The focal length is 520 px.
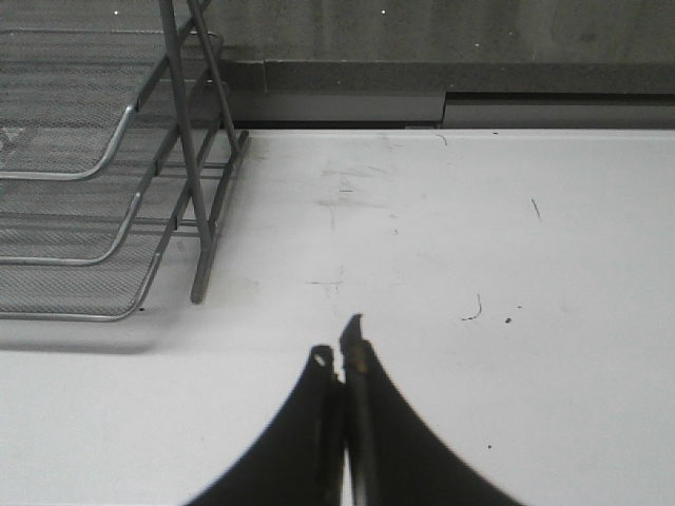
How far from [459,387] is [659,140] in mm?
462

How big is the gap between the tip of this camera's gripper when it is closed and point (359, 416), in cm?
3.3

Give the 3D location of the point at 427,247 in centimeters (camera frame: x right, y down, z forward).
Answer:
(9.3, 0.6, 51.9)

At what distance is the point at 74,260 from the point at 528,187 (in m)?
0.46

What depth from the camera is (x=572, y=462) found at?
362mm

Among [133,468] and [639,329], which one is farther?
[639,329]

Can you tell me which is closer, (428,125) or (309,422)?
(309,422)

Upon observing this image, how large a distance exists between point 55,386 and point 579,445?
1.292 feet

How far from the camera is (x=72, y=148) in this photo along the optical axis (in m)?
0.37

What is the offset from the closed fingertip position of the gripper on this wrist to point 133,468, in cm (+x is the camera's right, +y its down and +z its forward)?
(-14.1, 12.5, 24.5)

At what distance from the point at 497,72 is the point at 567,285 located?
273 mm

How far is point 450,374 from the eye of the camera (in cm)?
41.3

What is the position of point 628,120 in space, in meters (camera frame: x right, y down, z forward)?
(0.372, -0.152, 0.663)

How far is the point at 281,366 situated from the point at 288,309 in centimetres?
5.9

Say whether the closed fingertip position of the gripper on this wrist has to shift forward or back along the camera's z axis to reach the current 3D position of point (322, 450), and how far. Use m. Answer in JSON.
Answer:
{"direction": "back", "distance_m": 0.043}

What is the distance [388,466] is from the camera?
0.07 metres

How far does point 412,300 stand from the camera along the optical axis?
0.47m

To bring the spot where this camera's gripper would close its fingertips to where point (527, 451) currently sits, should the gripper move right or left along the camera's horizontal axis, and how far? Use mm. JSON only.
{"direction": "right", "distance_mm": 133}

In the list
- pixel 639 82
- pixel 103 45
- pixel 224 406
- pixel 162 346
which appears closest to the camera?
pixel 224 406

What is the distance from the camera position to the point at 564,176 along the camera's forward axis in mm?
599

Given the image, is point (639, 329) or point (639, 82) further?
point (639, 82)

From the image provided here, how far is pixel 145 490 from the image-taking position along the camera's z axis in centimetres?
35.1

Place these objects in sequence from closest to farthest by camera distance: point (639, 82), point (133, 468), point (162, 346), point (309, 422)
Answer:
point (309, 422)
point (133, 468)
point (162, 346)
point (639, 82)

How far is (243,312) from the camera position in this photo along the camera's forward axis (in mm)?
461

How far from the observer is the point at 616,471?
357 millimetres

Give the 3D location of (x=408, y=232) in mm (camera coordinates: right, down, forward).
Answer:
(77, -9, 535)
